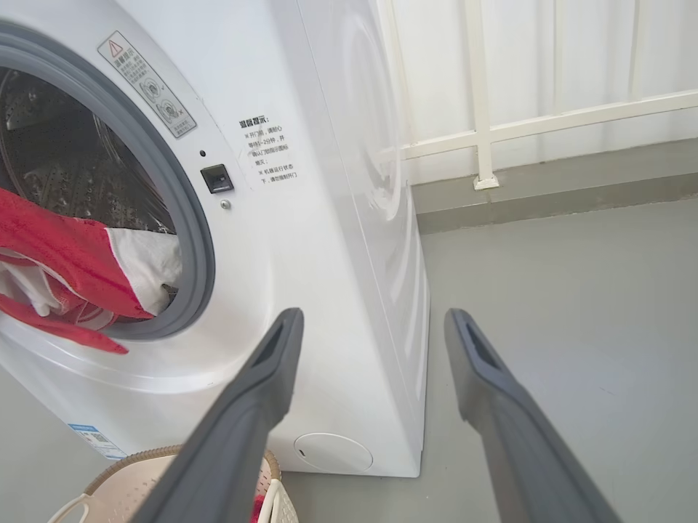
Question: Can you tell me whether point (404, 120) or point (81, 246) is closer to the camera?
Answer: Point (81, 246).

Question: Where along the depth axis is point (526, 171), counting from the camera? In inches, please.
Answer: About 39.7 inches.

Question: Estimate depth: point (529, 170). In inches, please.
Answer: About 39.8 inches.

Question: Depth reading at point (419, 321)? In inches, please.
Answer: About 22.0 inches.

Question: Tell me the distance from the viewpoint to point (613, 204). In inches, please.
Answer: About 33.4 inches.

Question: Let me know the depth of point (44, 290). In inches, please.
Answer: About 13.5 inches.

Question: How far does point (81, 246) sit from point (529, 170)? In inches, please.
Answer: About 41.7 inches.

